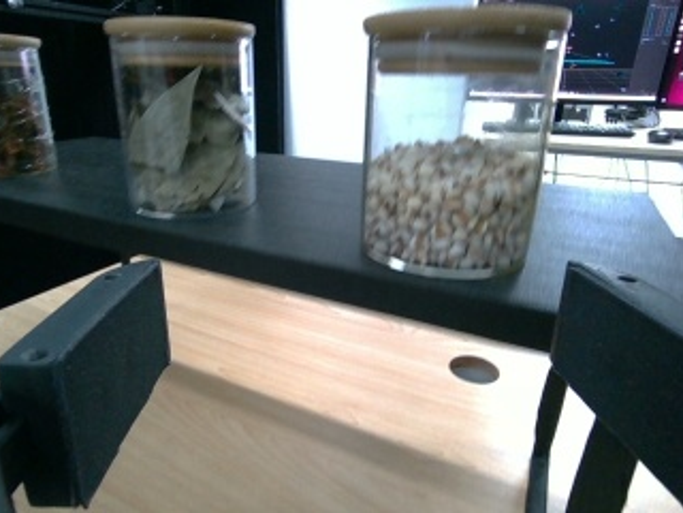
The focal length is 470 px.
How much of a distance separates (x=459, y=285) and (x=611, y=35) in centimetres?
181.0

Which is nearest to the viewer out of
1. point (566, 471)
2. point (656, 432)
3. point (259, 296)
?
point (656, 432)

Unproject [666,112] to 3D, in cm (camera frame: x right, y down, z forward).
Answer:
(110.4, -49.1, 162.3)

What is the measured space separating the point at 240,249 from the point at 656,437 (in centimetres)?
14.4

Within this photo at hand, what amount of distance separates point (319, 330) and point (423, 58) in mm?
434

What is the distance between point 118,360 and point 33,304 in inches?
24.49

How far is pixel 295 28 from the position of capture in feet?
5.92

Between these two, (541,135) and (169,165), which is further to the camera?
(169,165)

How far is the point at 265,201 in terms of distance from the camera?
246mm

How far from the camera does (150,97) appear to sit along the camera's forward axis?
0.20m

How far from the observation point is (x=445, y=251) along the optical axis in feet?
0.51

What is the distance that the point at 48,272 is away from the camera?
4.379ft

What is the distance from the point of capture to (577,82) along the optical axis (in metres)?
1.64

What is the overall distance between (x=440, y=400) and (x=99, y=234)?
0.34 metres

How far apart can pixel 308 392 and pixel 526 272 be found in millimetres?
315

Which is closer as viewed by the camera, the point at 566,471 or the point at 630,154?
the point at 566,471

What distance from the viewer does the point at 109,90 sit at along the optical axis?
1431mm

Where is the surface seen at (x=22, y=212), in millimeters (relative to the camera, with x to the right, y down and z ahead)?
(-173, -24, 241)

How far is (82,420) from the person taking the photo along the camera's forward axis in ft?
0.21

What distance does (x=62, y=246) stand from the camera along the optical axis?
1.36 meters

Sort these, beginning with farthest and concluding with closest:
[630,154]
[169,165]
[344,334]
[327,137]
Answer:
[327,137], [630,154], [344,334], [169,165]

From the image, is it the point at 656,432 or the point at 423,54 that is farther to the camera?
the point at 423,54

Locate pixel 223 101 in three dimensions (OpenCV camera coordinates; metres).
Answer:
(-0.054, -0.070, 0.208)
